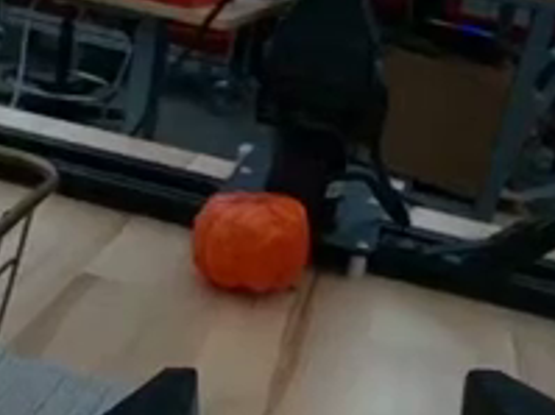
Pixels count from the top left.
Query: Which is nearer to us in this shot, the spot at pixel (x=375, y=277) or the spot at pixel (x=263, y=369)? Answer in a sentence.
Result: In this photo, of the spot at pixel (x=375, y=277) and the spot at pixel (x=263, y=369), the one closer to the camera is the spot at pixel (x=263, y=369).
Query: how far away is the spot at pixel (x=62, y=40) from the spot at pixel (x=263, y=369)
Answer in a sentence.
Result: The direct distance between the spot at pixel (x=263, y=369) and the spot at pixel (x=62, y=40) works out to 319.1 cm.
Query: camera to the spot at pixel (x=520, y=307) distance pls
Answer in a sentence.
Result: The camera sees the spot at pixel (x=520, y=307) at a depth of 66.2 cm.
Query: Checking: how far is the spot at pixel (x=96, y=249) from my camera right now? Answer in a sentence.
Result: The spot at pixel (x=96, y=249) has a depth from the camera of 60.7 cm.
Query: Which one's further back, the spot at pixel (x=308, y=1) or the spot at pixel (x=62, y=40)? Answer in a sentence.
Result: Of the spot at pixel (x=308, y=1) and the spot at pixel (x=62, y=40), the camera is farther from the spot at pixel (x=62, y=40).
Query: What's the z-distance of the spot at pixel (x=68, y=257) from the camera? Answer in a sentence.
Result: The camera is separated from the spot at pixel (x=68, y=257) by 59.0 cm.
